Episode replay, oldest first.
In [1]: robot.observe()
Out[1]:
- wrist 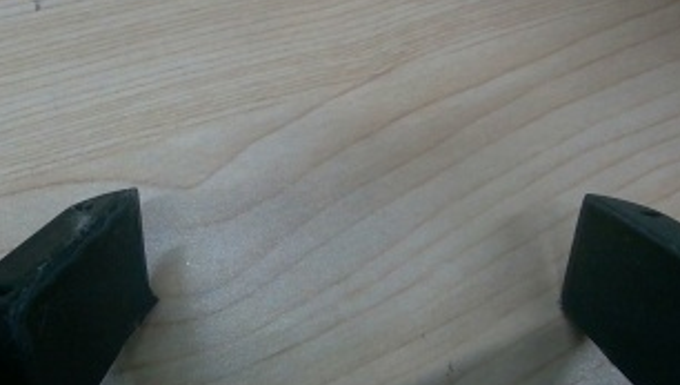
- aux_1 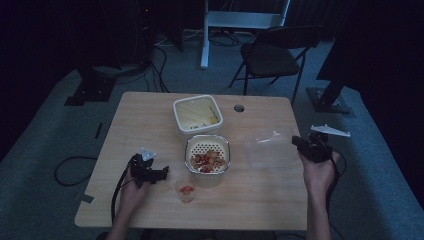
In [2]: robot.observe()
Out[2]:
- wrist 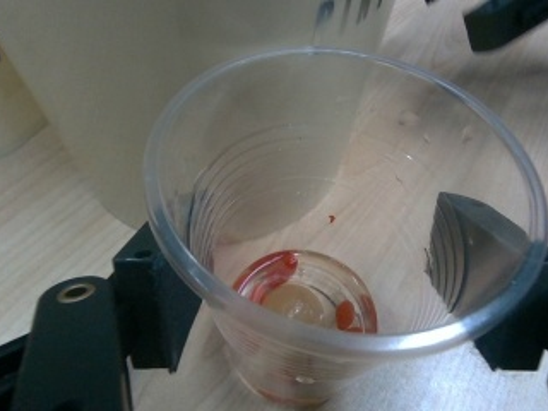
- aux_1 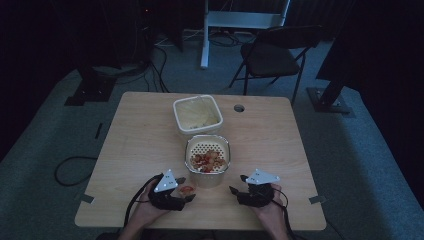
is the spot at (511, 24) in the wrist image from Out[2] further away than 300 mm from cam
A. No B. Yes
A. No

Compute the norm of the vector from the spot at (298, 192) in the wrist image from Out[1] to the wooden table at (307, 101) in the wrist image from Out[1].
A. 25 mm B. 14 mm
A. 25 mm

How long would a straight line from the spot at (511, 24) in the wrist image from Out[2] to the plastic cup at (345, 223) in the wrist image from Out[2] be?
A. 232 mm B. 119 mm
B. 119 mm

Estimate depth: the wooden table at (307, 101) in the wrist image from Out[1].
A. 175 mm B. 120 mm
B. 120 mm

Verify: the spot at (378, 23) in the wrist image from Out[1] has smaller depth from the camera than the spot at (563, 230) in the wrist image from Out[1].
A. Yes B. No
B. No

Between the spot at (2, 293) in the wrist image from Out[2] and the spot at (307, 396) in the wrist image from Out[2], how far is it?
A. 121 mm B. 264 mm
A. 121 mm

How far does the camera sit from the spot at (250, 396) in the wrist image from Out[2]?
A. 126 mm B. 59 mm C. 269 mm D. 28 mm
A. 126 mm

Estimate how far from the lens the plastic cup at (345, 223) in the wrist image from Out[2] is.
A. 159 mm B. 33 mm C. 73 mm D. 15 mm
A. 159 mm

